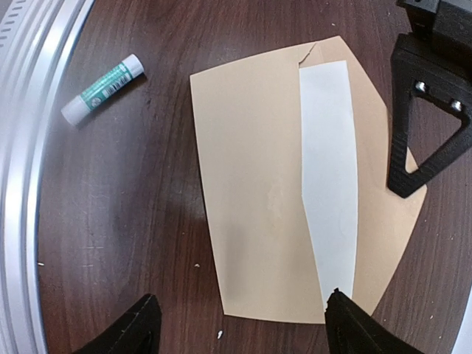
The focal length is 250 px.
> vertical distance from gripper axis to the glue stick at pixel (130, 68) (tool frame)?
Up by 96mm.
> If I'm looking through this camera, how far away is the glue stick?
195mm.
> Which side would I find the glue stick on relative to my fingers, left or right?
Left.
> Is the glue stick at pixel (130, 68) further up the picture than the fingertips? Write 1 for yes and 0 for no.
1.
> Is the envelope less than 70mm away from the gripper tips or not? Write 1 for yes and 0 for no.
0
